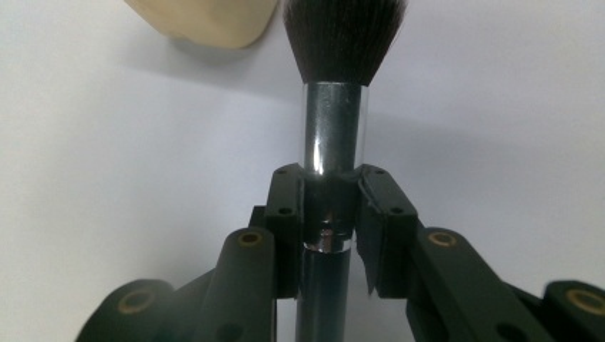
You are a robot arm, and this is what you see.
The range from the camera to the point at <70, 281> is 7 inches.
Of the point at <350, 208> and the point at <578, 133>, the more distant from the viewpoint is the point at <578, 133>.
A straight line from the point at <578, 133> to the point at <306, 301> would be 6 inches long.
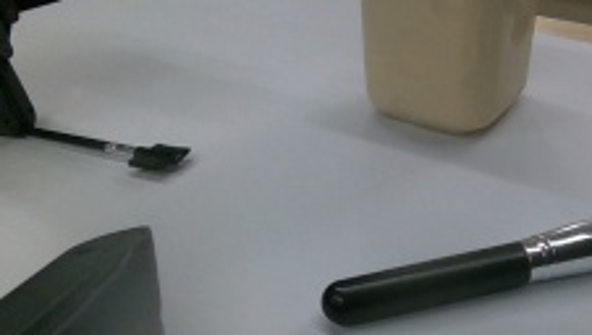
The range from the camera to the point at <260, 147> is 13 inches.
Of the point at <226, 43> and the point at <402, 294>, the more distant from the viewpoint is the point at <226, 43>.
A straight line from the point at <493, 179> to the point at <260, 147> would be 5 inches long.
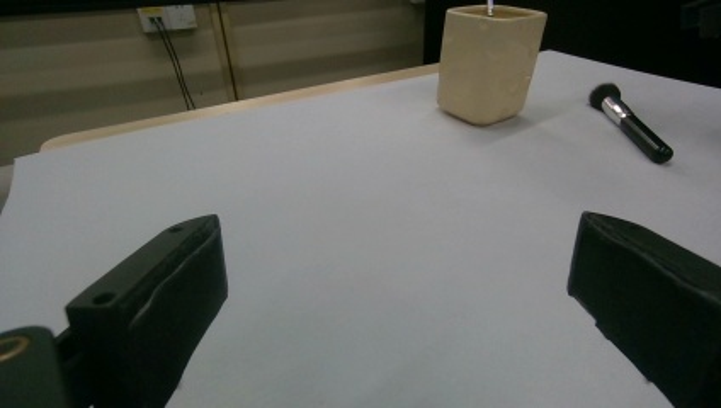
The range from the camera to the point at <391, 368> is 7 inches.
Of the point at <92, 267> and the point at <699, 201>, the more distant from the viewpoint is the point at <699, 201>.
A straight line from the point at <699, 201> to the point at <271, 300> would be 13 inches long.
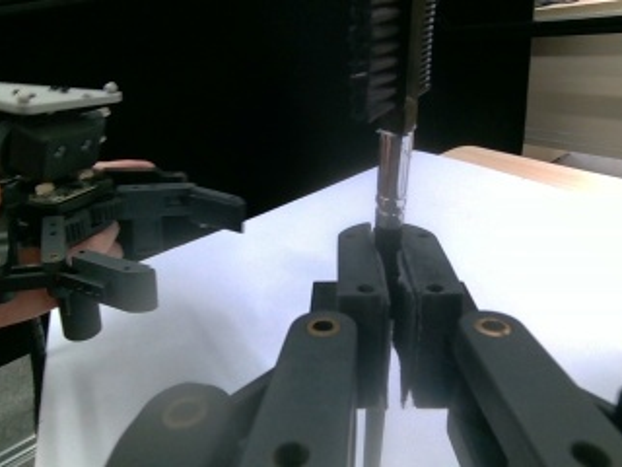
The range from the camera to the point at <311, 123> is 45 inches.
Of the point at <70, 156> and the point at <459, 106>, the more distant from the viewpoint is the point at <459, 106>.
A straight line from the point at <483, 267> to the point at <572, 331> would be 4 inches long.
